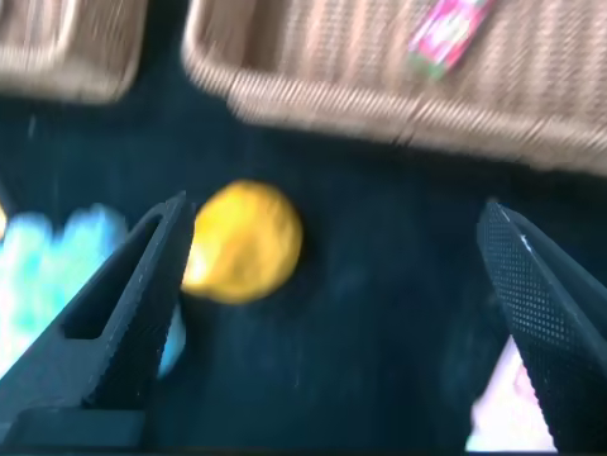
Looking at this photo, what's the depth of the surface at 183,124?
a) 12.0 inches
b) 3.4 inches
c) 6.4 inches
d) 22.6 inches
a) 12.0 inches
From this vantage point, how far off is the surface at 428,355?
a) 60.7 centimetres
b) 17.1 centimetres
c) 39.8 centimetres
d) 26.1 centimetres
d) 26.1 centimetres
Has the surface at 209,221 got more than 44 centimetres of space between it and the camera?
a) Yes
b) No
b) No
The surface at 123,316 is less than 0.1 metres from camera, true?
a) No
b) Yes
b) Yes
